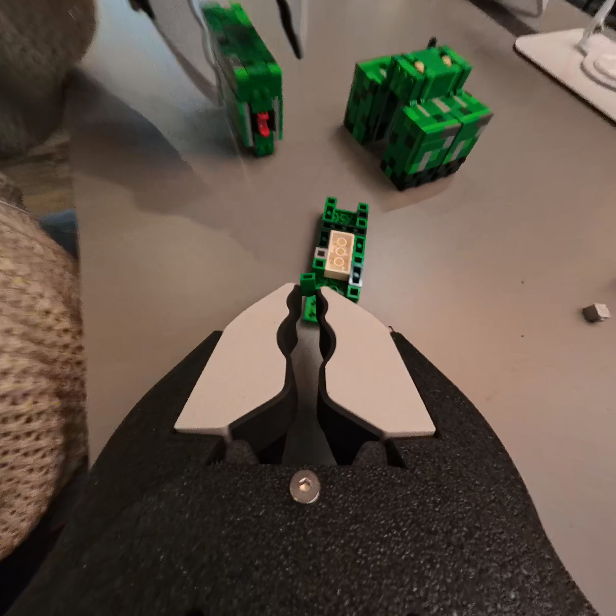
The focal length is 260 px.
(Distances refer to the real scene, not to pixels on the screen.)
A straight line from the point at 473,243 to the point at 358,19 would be 37.9 cm long.
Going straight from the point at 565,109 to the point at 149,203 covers 45.7 cm.
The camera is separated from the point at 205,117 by 24.4 cm.
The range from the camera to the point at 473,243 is 20.6 cm.
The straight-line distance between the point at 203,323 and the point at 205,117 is 21.0 cm.
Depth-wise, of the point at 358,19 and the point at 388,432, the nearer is the point at 388,432.
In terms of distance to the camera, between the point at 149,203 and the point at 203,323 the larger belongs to the point at 149,203.
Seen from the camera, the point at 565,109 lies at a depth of 29.9 cm.
